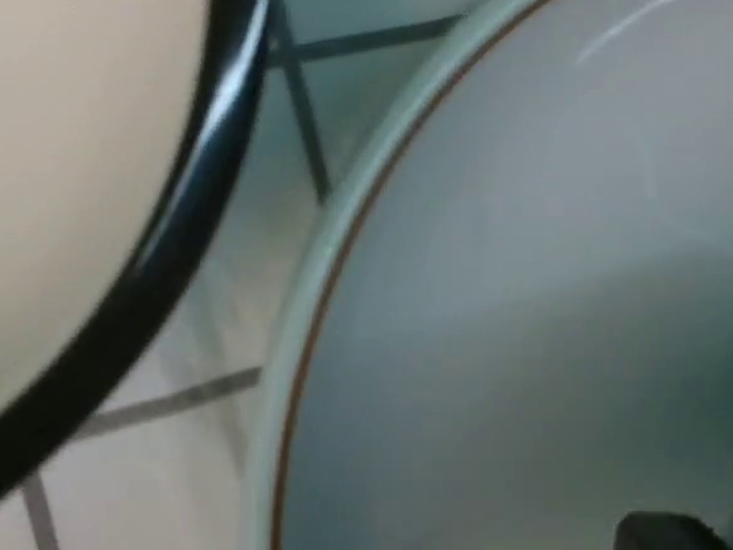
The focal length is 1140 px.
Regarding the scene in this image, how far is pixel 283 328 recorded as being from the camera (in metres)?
0.134

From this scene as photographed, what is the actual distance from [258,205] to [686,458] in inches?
2.67

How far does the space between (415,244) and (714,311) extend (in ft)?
0.154

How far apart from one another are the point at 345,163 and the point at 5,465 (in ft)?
0.262

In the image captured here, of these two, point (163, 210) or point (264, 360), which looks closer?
point (163, 210)

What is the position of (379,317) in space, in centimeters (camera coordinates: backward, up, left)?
(-13.9, -0.5, -0.2)

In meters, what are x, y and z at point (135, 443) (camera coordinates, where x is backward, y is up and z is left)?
(-0.135, -0.020, 0.028)

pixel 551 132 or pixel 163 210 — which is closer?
pixel 163 210

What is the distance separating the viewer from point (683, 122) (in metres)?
0.158

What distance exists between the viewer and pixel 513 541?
0.480ft

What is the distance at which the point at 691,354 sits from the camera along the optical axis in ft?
0.521

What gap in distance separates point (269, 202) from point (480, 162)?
0.027 meters

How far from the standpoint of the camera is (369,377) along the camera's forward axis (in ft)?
0.452

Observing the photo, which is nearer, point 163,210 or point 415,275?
point 163,210

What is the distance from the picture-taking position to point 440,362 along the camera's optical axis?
143 mm

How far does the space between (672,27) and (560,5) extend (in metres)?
0.018

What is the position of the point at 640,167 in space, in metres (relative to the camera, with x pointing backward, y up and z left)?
(-0.156, 0.014, -0.037)

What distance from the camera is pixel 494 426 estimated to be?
0.146m

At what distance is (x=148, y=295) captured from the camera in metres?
0.086

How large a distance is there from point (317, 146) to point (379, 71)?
14 millimetres

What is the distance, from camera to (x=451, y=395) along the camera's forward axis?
0.471 feet
